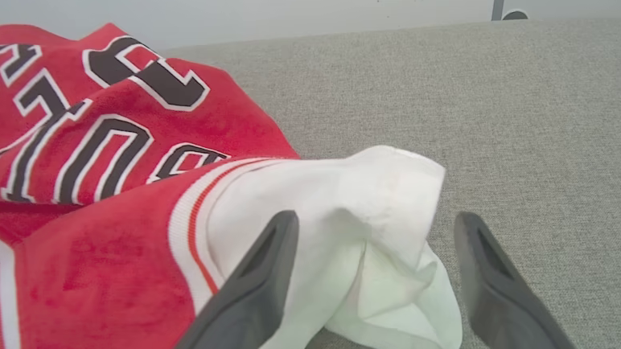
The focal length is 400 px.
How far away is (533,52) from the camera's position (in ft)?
1.018

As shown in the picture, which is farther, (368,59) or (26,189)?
(368,59)

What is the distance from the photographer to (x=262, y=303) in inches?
3.40

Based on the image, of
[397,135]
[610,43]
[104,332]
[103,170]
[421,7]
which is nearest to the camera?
[104,332]

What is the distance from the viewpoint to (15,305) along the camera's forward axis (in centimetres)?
15.7

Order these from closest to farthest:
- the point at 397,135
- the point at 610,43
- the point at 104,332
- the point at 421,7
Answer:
the point at 104,332 → the point at 397,135 → the point at 610,43 → the point at 421,7

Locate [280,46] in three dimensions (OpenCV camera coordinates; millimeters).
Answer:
(-28, -122, 382)

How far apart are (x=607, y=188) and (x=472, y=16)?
0.417 metres

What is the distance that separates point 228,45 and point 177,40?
24.3 centimetres

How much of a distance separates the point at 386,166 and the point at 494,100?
0.598ft

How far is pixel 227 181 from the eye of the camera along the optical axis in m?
0.150

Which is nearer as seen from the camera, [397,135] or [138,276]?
[138,276]

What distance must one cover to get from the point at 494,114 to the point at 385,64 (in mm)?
102

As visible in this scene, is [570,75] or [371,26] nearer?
[570,75]

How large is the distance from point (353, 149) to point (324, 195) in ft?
0.421

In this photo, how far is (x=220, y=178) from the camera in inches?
5.99

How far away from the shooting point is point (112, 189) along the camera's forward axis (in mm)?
183

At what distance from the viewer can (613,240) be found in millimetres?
184

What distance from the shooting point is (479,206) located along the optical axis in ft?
0.689

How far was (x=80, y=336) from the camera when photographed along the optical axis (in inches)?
6.17

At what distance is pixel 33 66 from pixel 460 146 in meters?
0.224

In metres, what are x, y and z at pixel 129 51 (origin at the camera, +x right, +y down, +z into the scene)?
(-0.085, -0.059, 0.202)

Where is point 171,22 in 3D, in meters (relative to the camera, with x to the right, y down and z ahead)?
(-0.194, -0.215, 0.588)
